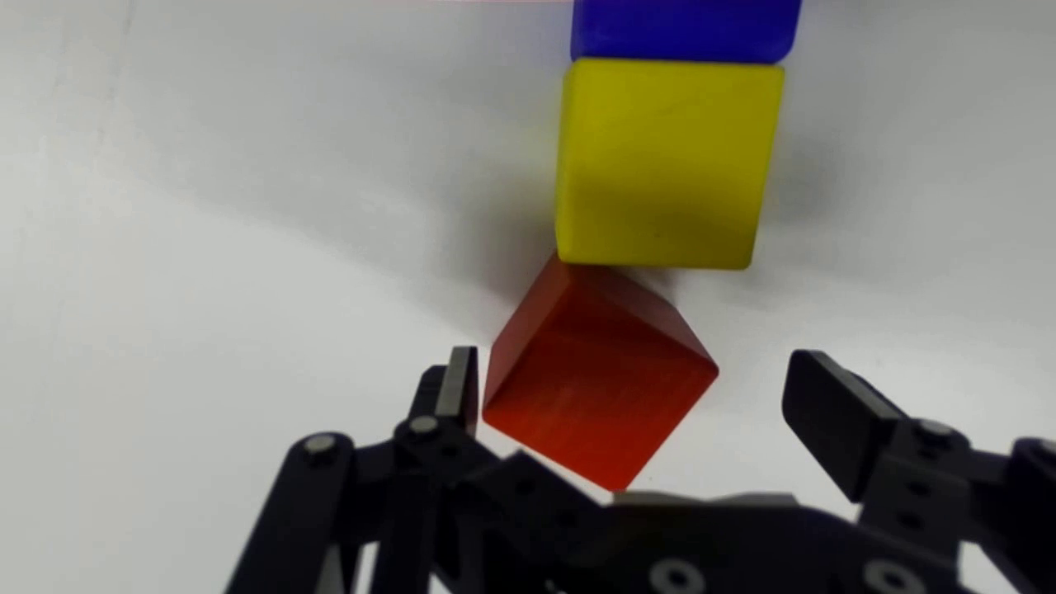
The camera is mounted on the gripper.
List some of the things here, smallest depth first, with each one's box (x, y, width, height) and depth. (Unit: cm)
- blue cube: [571, 0, 230, 64], 12.8 cm
- yellow cube: [555, 59, 229, 210], 13.8 cm
- red cube: [483, 257, 235, 233], 15.5 cm

